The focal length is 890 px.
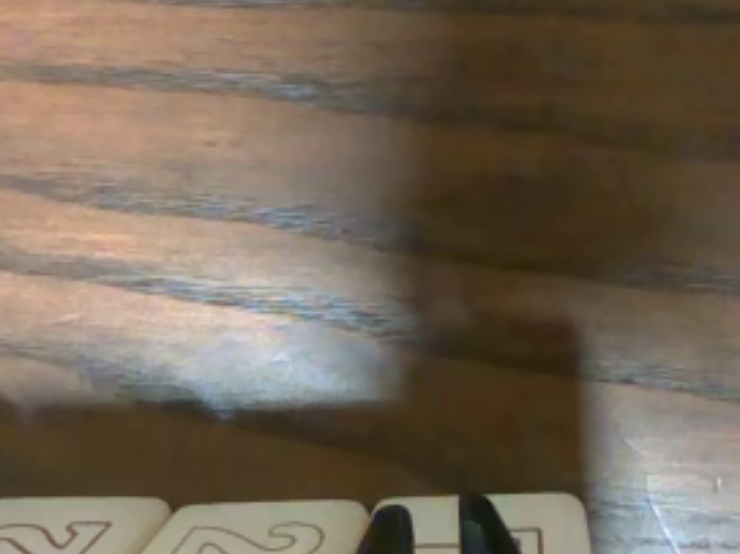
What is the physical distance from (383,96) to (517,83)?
0.018 meters

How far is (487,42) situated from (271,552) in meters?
0.072

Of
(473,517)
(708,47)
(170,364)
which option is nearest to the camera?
(473,517)

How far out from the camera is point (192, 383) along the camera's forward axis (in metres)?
0.131

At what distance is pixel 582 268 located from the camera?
118 mm

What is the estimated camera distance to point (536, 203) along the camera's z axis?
0.118 meters

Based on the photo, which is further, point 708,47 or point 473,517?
point 708,47

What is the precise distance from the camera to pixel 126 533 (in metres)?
0.123

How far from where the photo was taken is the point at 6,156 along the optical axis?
129 mm

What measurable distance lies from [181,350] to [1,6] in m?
0.055

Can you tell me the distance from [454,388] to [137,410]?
1.86 inches

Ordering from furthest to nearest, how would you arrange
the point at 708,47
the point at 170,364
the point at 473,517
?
the point at 170,364, the point at 708,47, the point at 473,517

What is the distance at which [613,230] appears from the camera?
0.116m

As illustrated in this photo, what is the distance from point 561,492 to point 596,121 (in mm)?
52

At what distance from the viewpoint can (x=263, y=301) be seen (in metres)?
0.127

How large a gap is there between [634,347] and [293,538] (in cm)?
5.3

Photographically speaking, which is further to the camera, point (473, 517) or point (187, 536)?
point (187, 536)

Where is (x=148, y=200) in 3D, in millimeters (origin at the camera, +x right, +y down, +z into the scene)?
(-31, -11, 127)

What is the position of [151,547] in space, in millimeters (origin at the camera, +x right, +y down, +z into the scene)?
(-29, 36, 121)

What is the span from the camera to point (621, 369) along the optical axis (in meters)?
0.120

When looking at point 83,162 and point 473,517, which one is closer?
point 473,517

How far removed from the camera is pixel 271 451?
13.1 cm

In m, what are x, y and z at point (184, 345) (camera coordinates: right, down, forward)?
(-0.027, 0.010, 0.130)
